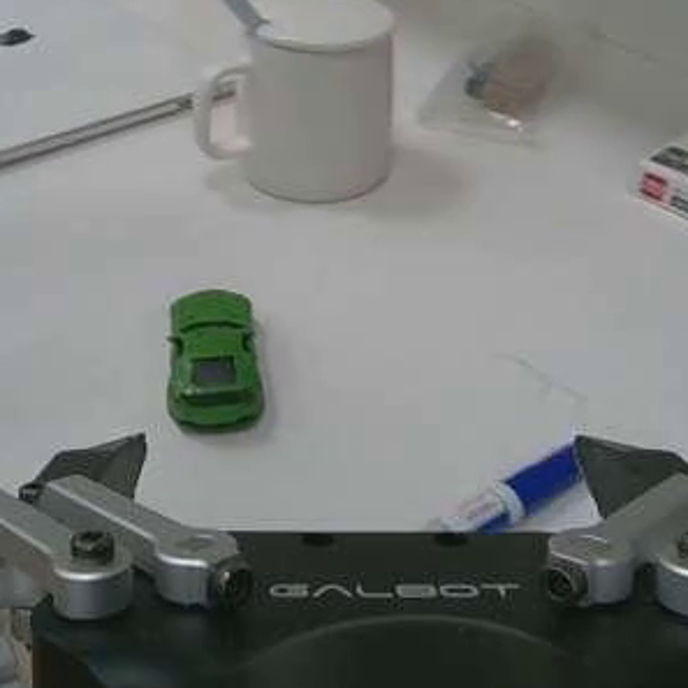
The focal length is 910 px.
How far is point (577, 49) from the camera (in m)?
0.703
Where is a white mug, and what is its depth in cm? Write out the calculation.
Location: (316, 75)
Edge pixels: (195, 94), (390, 94)
Size in pixels = 390 - 195 = 195 px
Actual size: about 10.7 cm
Distance = focal length * actual size / size in pixels = 910 * 10.7 / 195 = 49.9 cm
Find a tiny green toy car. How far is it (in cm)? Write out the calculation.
Location: (214, 341)
Edge pixels: (172, 359), (255, 359)
Size in pixels = 255 - 172 = 83 px
Actual size: about 3.5 cm
Distance = focal length * actual size / size in pixels = 910 * 3.5 / 83 = 38.4 cm
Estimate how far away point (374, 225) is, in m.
0.504
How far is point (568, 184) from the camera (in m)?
0.546
